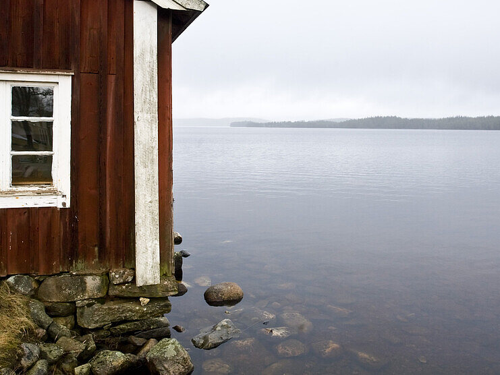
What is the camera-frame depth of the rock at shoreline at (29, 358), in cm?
511.5
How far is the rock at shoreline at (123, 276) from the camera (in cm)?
617.6
